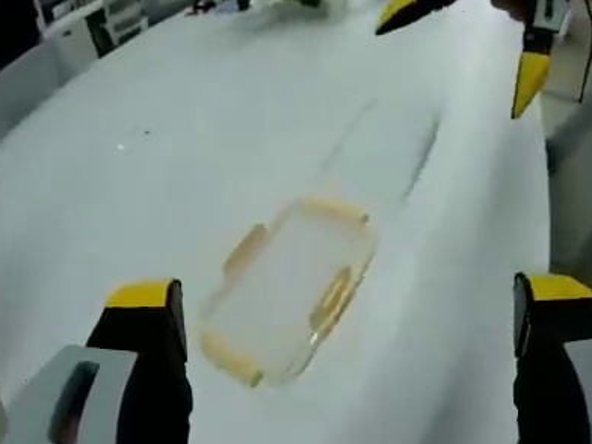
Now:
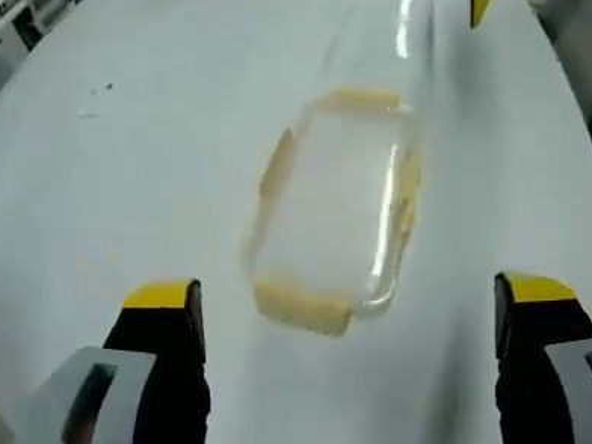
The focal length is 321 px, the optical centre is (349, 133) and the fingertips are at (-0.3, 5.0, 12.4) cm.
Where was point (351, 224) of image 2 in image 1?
[284, 313]
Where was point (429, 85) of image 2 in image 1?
[402, 206]
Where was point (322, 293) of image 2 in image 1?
[243, 355]
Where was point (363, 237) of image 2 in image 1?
[288, 326]
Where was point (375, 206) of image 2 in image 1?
[306, 306]
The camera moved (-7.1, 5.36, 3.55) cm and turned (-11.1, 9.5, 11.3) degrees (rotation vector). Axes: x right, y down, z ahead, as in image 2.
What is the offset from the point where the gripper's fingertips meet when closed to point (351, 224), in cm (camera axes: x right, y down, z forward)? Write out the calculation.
Match in image 1: (284, 313)
Lens distortion: large, but it mostly cancels out here
With the camera's turn undone = (284, 313) rotated by (11.1, -9.5, -11.3) degrees = (264, 257)
Parallax in x = 264 - 351 = -87 px
Pixels from centre = 264 - 349 = -85 px
Depth = (focal length × move right - pixels from centre × move ahead) / parallax = (321 × (-7.1) - (-85) × 3.55) / (-87) = (-2279.1 - (-301.75)) / (-87) = -1977.35 / (-87) = 22.7 cm
Right of the camera ≈ 0.1 cm
Down from the camera ≈ 6.7 cm
Offset = (right, down, depth) - fingertips = (0.1, 6.7, 22.7) - (-0.3, 5.0, 12.4) = (0.4, 1.7, 10.3) cm
Between the fingers? no
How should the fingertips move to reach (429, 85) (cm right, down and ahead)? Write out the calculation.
Match in image 1: (402, 206)
Lens distortion: small
With the camera's turn undone = (402, 206) rotated by (11.1, -9.5, -11.3) degrees = (355, 136)
Parallax in x = 355 - 429 = -74 px
Pixels from centre = 355 - 349 = 6 px
Depth = (focal length × move right - pixels from centre × move ahead) / parallax = (321 × (-7.1) - 6 × 3.55) / (-74) = (-2279.1 - 21.3) / (-74) = -2300.4 / (-74) = 31.1 cm
Right of the camera ≈ 8.0 cm
Down from the camera ≈ -4.8 cm
Offset = (right, down, depth) - fingertips = (8.0, -4.8, 31.1) - (-0.3, 5.0, 12.4) = (8.3, -9.8, 18.7) cm
Between the fingers? no
